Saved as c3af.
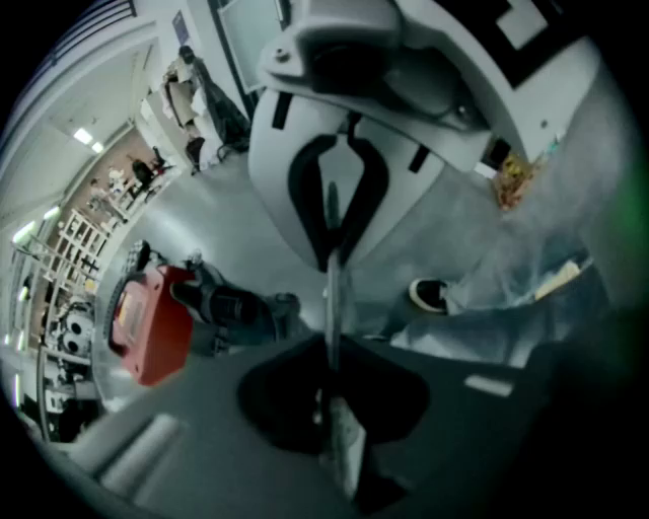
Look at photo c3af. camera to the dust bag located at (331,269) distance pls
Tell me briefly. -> It's roughly 0.112 m from the lens.
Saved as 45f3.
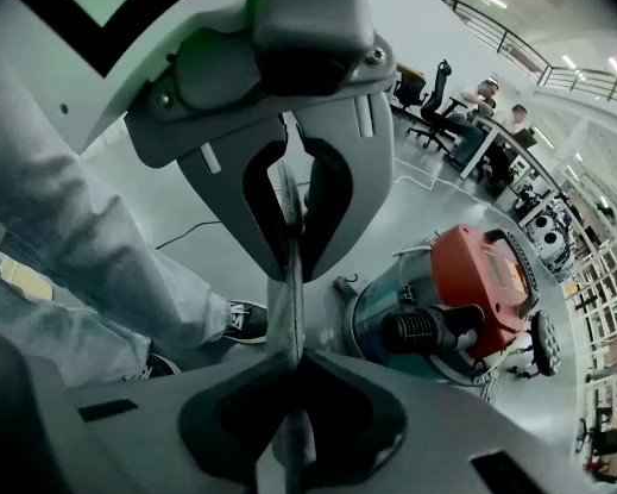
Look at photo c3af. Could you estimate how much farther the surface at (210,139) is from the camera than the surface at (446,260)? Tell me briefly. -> Approximately 0.717 m.
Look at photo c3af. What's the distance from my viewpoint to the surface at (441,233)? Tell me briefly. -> The surface at (441,233) sits about 0.659 m away.
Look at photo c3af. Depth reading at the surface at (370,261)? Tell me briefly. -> Close to 0.608 m.
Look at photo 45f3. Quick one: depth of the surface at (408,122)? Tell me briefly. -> It's 2.347 m away.
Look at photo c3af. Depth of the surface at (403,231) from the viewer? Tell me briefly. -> Close to 0.675 m.
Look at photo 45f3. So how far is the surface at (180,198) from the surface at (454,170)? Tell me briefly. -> Just about 2.544 m.
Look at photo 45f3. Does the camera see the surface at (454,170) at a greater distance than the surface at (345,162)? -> yes
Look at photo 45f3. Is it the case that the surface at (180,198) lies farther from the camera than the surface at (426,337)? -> yes
